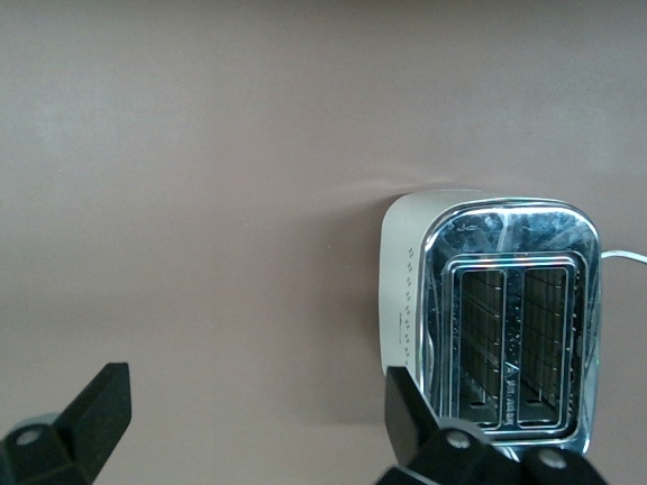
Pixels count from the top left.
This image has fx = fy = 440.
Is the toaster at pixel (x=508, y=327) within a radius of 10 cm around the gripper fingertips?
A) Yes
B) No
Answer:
B
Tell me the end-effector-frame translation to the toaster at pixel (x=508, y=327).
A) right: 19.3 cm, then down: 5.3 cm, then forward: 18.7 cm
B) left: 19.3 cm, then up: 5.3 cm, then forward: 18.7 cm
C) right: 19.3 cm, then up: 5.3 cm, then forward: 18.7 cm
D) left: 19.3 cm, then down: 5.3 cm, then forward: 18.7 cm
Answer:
A
